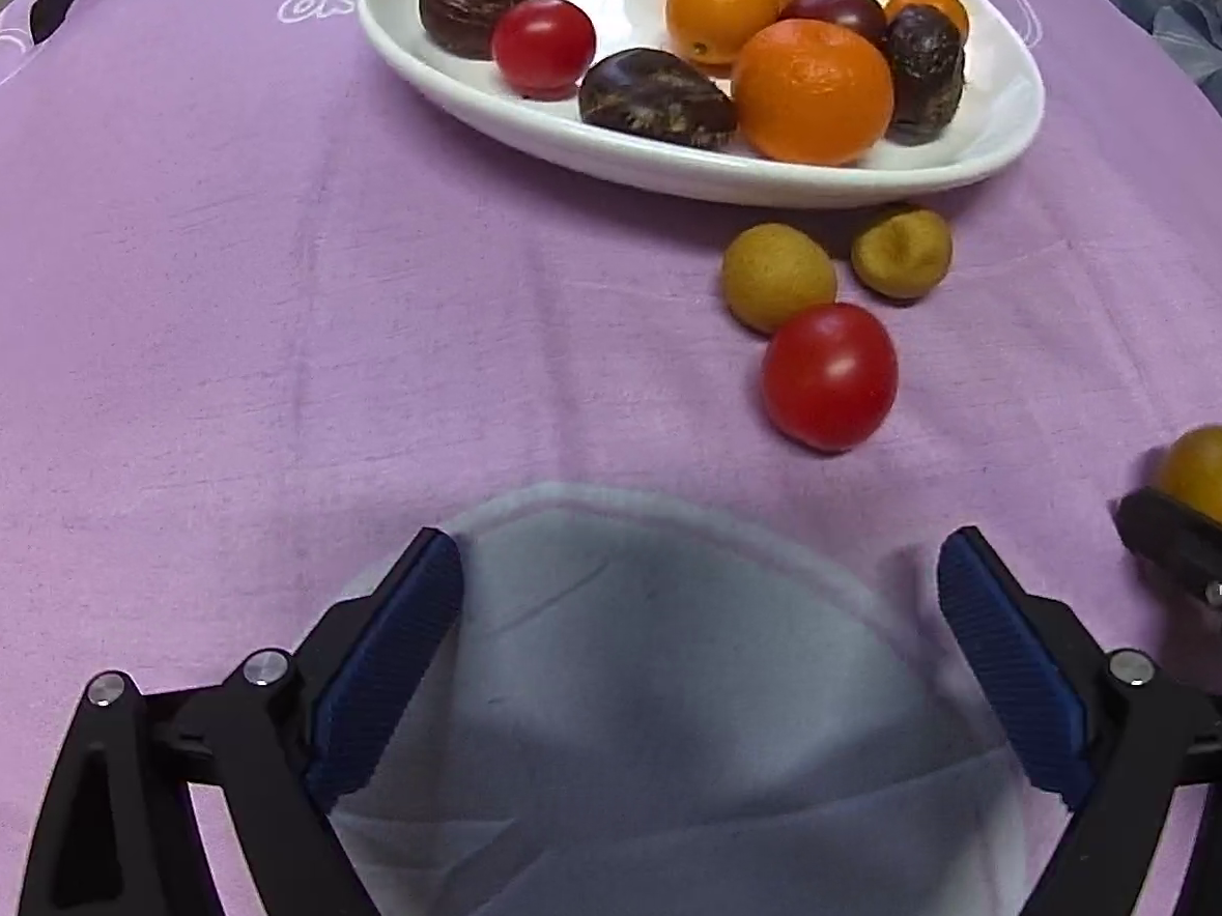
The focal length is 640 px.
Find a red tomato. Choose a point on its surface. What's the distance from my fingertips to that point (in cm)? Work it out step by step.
Where the fingertips would meet: pixel (697, 532), depth ≈ 13.1 cm
Red tomato: pixel (828, 374), depth ≈ 12.4 cm
Ahead = object depth - fingertip depth = 12.4 - 13.1 = -0.7 cm
Right of the fingertips ≈ 2.6 cm
Down from the fingertips ≈ -3.3 cm
Total distance = sqrt(ahead^2 + right^2 + down^2) = sqrt((-0.7)^2 + 2.6^2 + (-3.3)^2) = 4.3 cm
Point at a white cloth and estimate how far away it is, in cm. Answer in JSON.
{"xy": [688, 719], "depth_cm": 10.6}
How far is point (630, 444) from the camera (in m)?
0.133
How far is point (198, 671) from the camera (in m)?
0.089
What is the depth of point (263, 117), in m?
0.167
